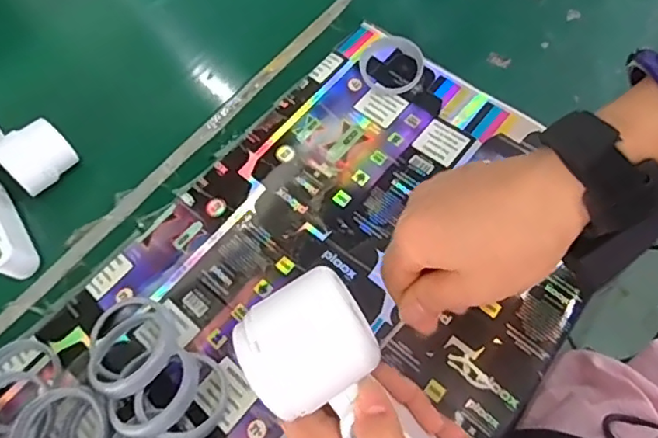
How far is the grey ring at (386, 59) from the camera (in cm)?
52.9
